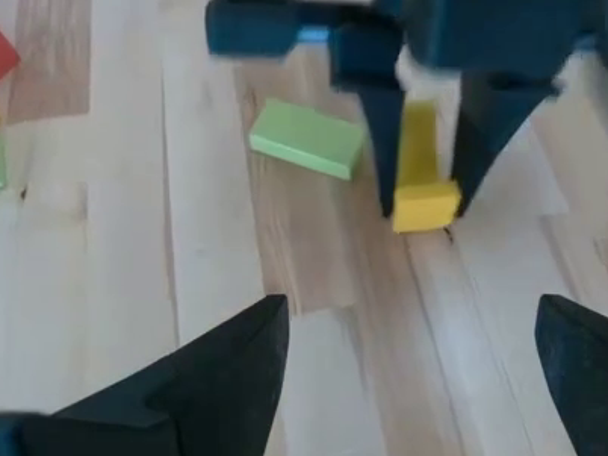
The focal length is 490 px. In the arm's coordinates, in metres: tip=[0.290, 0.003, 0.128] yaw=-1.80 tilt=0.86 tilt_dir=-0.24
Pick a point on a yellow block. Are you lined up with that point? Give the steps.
Yellow block: at (419, 184)
Where the gripper would land if lowered vertically: (387, 412)
Offset right in the image ≈ 0.014 m
Offset up in the image ≈ 0.101 m
Image right, in the arm's axes = (cos(yaw), sin(yaw)) = (cos(-1.80), sin(-1.80)) = (-0.227, -0.974)
Image up, in the arm's axes = (-sin(yaw), cos(yaw)) = (0.974, -0.227)
Move = offset right * image right + offset up * image up = 0.014 * (-0.227, -0.974) + 0.101 * (0.974, -0.227) = (0.095, -0.037) m
New position = tip + move = (0.290, 0.003) + (0.095, -0.037) = (0.385, -0.034) m
Distance to move = sqrt(0.095^2 + (-0.037)^2) = 0.102 m
Lined up (within 0.02 m)? 0.102 >= 0.02, so no
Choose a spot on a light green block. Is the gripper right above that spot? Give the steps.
Light green block: at (309, 138)
Where the gripper would land if lowered vertically: (387, 412)
Offset right in the image ≈ -0.043 m
Offset up in the image ≈ 0.141 m
Image right, in the arm's axes = (cos(yaw), sin(yaw)) = (cos(-1.80), sin(-1.80)) = (-0.227, -0.974)
Image up, in the arm's axes = (-sin(yaw), cos(yaw)) = (0.974, -0.227)
Move = offset right * image right + offset up * image up = -0.043 * (-0.227, -0.974) + 0.141 * (0.974, -0.227) = (0.147, 0.010) m
New position = tip + move = (0.290, 0.003) + (0.147, 0.010) = (0.437, 0.013) m
Distance to move = sqrt(0.147^2 + 0.010^2) = 0.147 m
Lined up (within 0.02 m)? 0.147 >= 0.02, so no
